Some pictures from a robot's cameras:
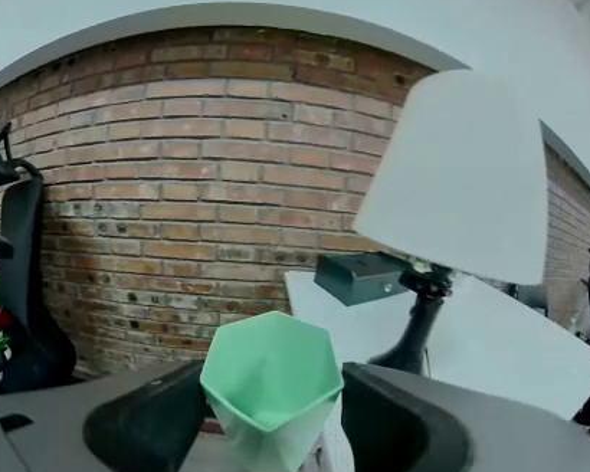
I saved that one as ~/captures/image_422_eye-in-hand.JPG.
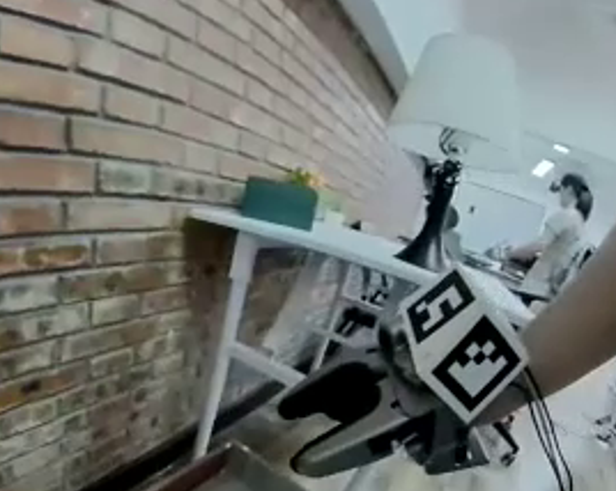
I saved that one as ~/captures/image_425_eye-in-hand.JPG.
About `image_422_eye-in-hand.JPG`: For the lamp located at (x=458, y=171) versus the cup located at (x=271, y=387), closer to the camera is the cup.
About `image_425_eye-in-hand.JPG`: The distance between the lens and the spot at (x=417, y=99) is 56 centimeters.
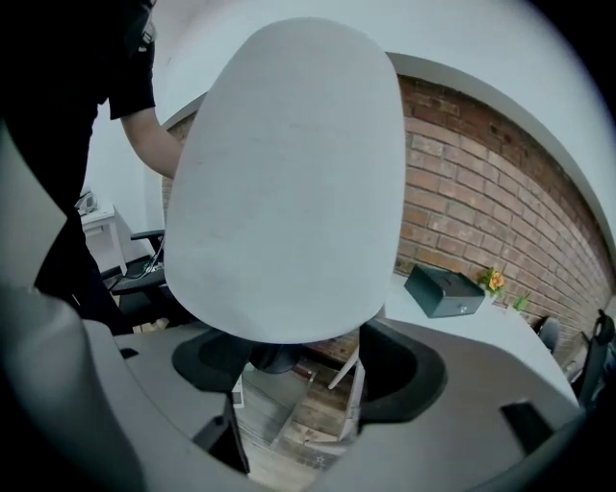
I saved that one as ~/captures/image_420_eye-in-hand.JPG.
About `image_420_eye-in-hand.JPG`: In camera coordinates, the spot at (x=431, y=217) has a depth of 40 centimeters.
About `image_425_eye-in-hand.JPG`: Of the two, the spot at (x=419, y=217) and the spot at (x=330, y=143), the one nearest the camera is the spot at (x=330, y=143).
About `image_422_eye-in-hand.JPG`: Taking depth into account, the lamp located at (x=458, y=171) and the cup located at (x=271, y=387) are 20 centimeters apart.
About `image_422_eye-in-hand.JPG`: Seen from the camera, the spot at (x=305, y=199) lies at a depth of 63 centimeters.
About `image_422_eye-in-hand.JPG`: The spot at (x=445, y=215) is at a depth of 15 centimeters.
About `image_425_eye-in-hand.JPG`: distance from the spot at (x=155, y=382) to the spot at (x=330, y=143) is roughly 98 centimeters
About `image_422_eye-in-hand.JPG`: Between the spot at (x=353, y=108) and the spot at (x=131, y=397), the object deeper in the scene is the spot at (x=353, y=108).
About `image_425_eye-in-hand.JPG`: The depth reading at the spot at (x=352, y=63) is 134 centimeters.
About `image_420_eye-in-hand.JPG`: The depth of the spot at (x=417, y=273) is 37 centimeters.
